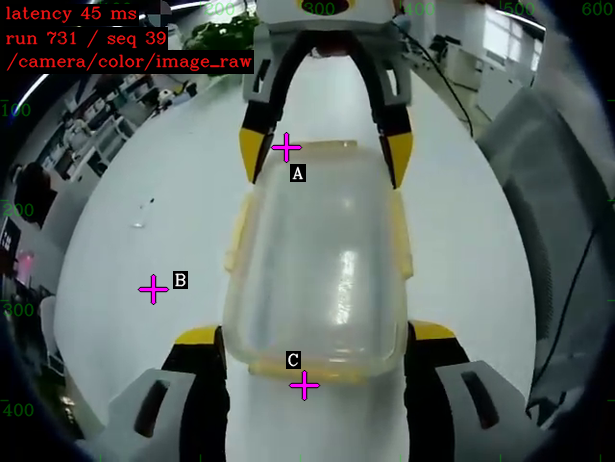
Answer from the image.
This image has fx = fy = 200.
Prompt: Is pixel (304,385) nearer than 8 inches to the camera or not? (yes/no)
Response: Yes.

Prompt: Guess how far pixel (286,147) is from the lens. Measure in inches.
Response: 11.5 inches.

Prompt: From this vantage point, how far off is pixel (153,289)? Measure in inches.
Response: 8.0 inches.

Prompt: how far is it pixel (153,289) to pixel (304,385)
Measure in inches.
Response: 8.7 inches.

